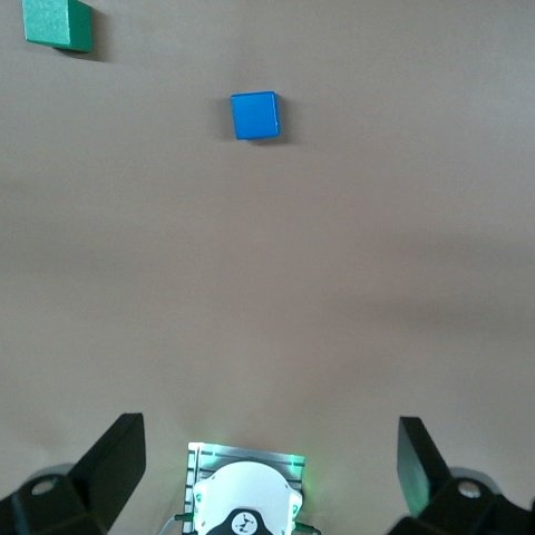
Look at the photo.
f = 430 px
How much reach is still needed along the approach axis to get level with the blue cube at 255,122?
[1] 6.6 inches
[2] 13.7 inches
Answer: 2
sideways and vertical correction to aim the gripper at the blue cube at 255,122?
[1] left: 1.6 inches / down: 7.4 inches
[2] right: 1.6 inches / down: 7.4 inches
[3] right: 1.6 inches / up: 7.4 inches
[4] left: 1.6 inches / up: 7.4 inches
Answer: 4
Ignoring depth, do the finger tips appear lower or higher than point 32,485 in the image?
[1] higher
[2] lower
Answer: 1
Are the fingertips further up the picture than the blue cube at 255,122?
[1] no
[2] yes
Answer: 1
